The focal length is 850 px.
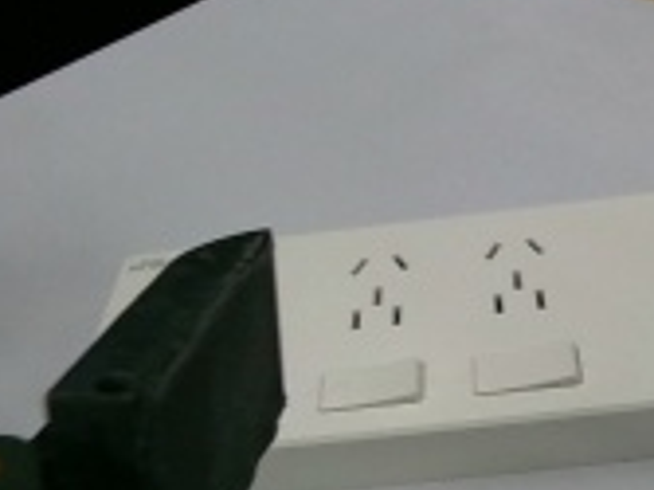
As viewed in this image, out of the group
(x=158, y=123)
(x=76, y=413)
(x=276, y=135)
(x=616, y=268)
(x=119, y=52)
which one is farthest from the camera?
(x=119, y=52)

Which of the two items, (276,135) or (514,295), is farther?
(276,135)

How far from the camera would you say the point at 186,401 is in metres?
0.08

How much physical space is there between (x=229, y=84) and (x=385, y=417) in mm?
249

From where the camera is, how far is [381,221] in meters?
0.33

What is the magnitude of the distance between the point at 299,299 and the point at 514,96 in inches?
6.26

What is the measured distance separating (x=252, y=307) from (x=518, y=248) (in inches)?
7.40

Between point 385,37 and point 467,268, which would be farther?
point 385,37

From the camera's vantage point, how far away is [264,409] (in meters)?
0.10

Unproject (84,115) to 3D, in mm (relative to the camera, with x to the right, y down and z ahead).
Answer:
(-117, -64, 448)

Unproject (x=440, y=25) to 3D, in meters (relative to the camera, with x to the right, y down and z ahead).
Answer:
(0.060, -0.114, 0.438)

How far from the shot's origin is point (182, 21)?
0.50 m

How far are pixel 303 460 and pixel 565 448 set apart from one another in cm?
7.2

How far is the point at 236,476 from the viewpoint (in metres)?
0.09

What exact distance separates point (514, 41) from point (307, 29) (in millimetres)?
117

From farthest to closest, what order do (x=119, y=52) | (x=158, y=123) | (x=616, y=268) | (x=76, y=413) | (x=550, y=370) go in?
1. (x=119, y=52)
2. (x=158, y=123)
3. (x=616, y=268)
4. (x=550, y=370)
5. (x=76, y=413)

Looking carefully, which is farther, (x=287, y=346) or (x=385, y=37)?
(x=385, y=37)

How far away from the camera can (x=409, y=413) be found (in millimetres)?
233

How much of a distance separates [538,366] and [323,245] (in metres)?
0.09

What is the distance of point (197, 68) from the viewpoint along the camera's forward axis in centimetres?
46.0

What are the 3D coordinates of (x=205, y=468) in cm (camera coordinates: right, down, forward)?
(-1.1, 2.0, 8.1)

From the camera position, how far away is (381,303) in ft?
0.87

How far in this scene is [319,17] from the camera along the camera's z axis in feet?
1.56
